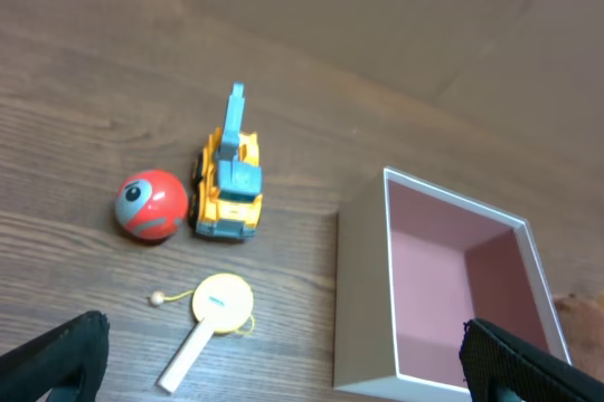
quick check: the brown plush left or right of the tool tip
Right.
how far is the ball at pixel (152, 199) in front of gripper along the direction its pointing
Approx. 18.4 cm.
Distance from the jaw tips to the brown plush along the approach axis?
Approx. 21.1 cm.
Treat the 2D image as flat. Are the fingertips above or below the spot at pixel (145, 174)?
Below.
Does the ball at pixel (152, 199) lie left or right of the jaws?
Left.
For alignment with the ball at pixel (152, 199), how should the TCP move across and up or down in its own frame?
Left 10.5 cm, down 5.0 cm.
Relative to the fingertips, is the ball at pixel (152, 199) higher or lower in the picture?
Higher.
